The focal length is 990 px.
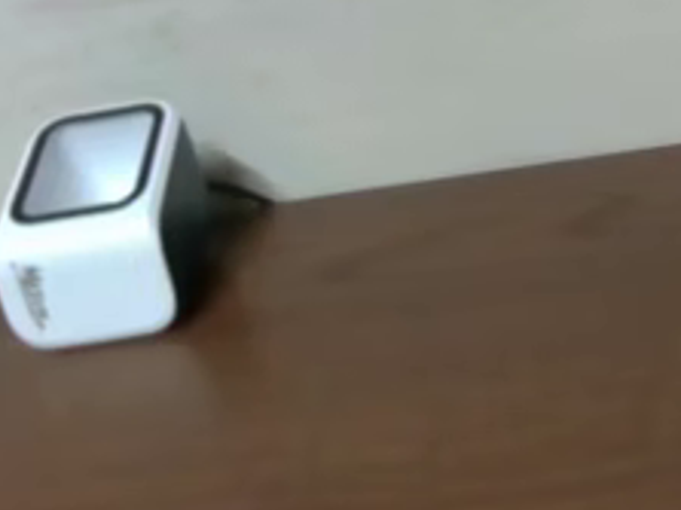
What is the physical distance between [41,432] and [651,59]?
37.1cm

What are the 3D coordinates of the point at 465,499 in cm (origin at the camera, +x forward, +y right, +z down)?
(35.7, 4.6, 8.9)

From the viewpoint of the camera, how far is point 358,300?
1.658 feet

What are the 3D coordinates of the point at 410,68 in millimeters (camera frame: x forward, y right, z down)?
(584, 43, -107)

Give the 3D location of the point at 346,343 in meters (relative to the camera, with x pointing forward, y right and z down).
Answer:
(0.470, 0.005, 0.041)

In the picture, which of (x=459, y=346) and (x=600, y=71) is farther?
(x=600, y=71)

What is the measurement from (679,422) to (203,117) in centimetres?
36.5

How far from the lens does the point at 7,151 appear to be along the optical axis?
65.7cm

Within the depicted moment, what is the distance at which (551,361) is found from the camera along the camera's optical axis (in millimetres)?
413

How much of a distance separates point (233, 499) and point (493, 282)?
0.167 meters

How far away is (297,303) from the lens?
1.703 ft

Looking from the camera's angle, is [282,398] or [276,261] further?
[276,261]

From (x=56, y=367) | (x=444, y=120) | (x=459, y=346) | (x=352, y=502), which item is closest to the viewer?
(x=352, y=502)

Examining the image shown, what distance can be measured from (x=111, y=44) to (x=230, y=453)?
0.289 metres

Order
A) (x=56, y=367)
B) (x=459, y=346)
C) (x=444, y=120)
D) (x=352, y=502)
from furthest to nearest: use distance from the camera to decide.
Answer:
(x=444, y=120) > (x=56, y=367) > (x=459, y=346) > (x=352, y=502)

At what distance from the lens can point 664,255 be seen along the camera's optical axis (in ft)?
1.514

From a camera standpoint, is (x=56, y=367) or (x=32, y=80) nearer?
(x=56, y=367)

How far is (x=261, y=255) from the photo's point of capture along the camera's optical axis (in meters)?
0.578

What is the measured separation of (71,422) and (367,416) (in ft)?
0.468

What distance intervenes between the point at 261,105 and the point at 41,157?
12.4 centimetres

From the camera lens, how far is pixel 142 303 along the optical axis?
0.510 meters

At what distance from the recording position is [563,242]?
0.500m

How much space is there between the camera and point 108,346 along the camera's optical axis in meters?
0.532
